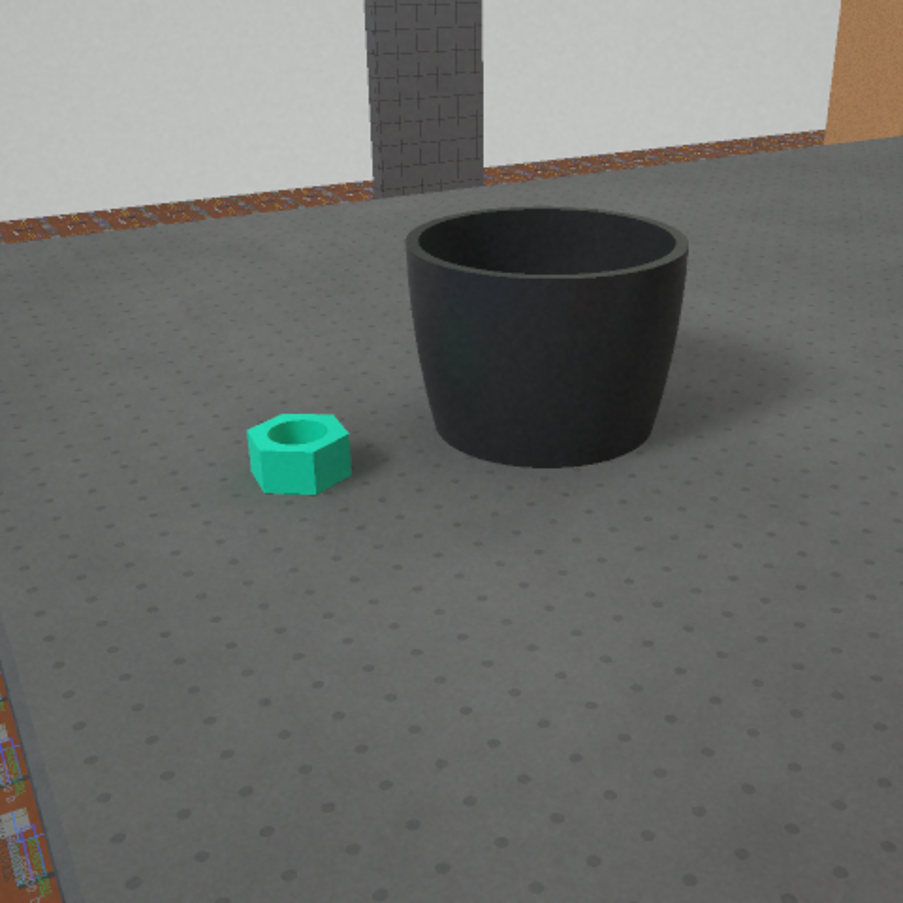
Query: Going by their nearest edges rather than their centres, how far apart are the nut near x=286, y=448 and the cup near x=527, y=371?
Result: About 0.023 meters
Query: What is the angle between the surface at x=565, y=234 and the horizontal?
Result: About 88 degrees
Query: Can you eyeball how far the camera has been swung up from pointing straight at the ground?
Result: About 65 degrees
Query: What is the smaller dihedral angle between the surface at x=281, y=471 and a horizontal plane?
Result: About 90 degrees
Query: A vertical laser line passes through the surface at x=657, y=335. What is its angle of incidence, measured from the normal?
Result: About 84 degrees
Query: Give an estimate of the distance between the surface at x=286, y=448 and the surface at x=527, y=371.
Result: About 0.052 meters
